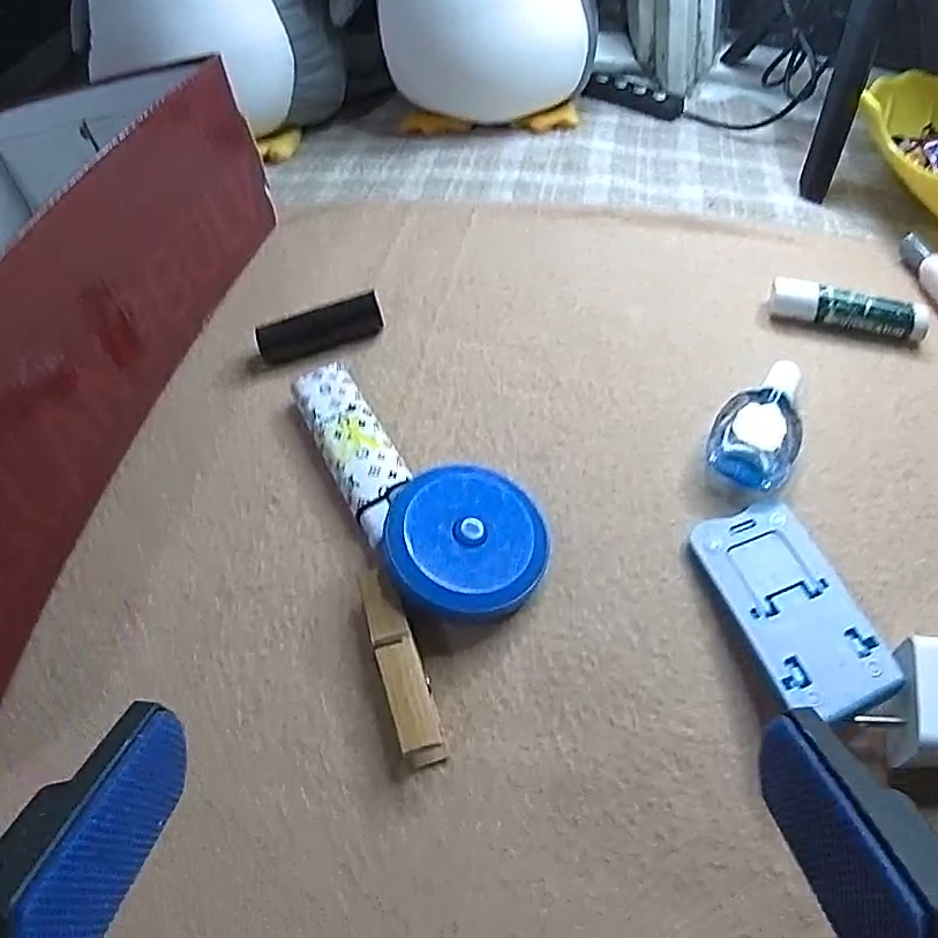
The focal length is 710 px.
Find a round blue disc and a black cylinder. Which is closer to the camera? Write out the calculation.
Round blue disc: pixel (464, 543), depth ≈ 21.1 cm
Black cylinder: pixel (317, 327), depth ≈ 27.9 cm
Compare the depths: 21.1 < 27.9
Closer: round blue disc
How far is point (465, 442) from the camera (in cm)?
25.4
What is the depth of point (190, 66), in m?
0.264
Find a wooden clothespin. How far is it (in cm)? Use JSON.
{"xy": [404, 682], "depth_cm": 19.6}
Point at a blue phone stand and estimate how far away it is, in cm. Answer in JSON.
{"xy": [796, 618], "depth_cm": 19.1}
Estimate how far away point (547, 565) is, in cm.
22.3
